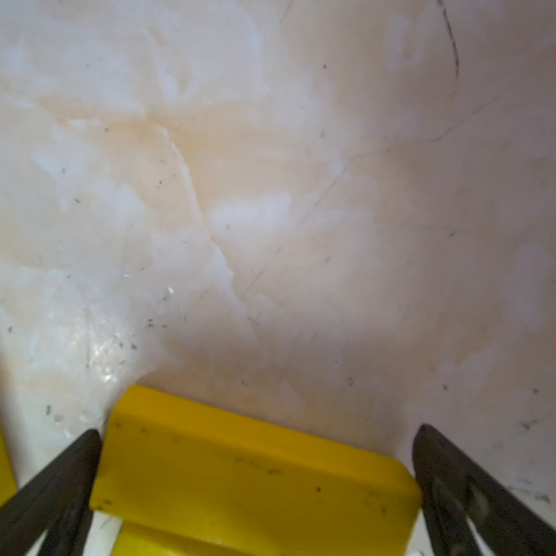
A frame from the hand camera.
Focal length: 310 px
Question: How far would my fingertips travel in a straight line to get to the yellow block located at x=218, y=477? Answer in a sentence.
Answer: I estimate 1.3 cm.

